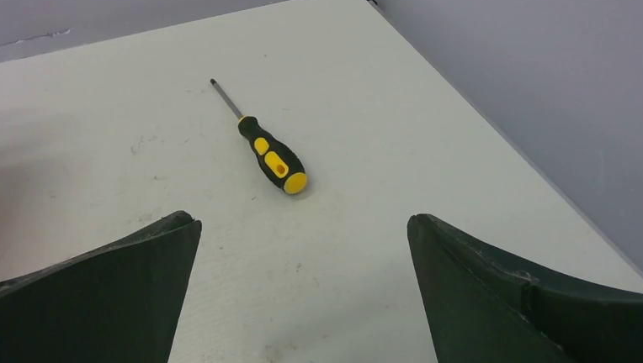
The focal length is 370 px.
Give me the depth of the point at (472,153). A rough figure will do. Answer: 34 centimetres
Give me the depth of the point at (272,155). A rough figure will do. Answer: 30 centimetres
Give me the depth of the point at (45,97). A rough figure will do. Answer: 41 centimetres
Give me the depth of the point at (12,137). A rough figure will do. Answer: 37 centimetres
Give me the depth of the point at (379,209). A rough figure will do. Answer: 30 centimetres
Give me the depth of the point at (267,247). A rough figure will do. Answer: 28 centimetres
